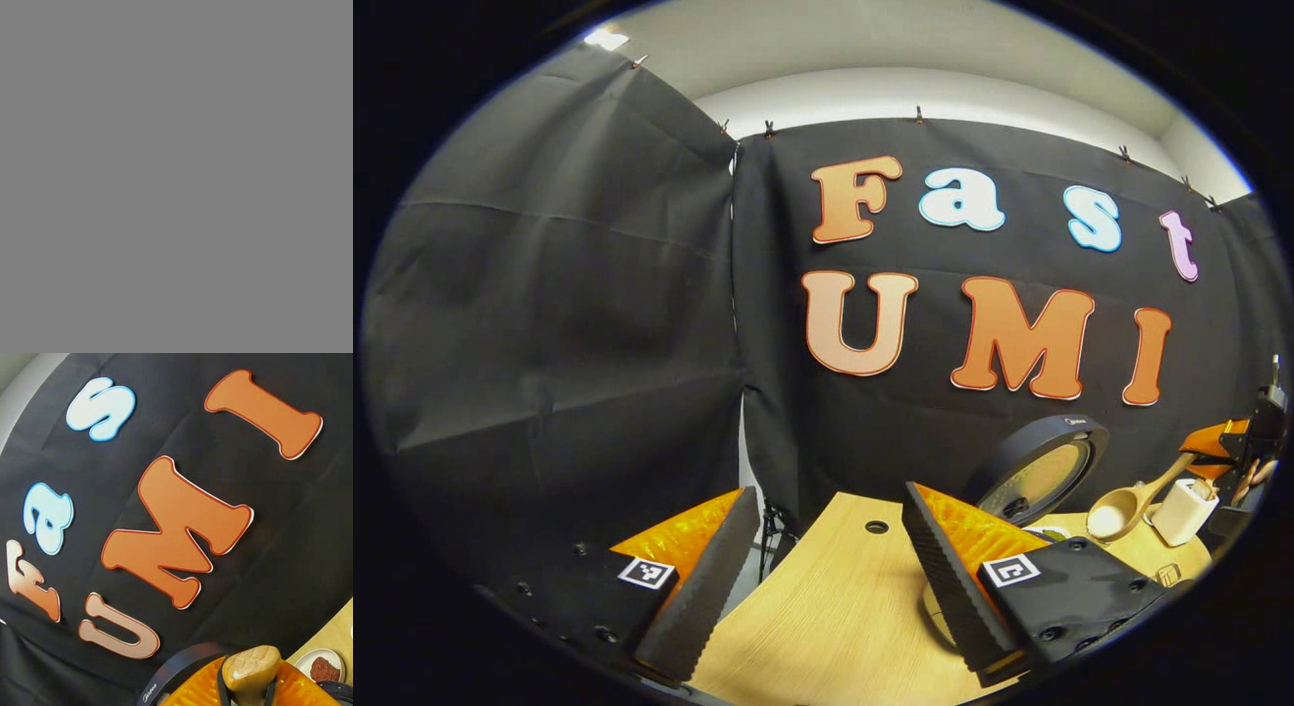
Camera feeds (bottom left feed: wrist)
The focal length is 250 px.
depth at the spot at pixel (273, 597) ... 24.8 inches.
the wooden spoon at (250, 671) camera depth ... 3.7 inches.
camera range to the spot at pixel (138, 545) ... 27.1 inches.
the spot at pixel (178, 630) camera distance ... 29.3 inches.
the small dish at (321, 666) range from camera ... 18.0 inches.
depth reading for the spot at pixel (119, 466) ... 25.5 inches.
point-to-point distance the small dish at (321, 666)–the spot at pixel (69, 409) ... 43.7 inches.
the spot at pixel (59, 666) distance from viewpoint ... 38.7 inches.
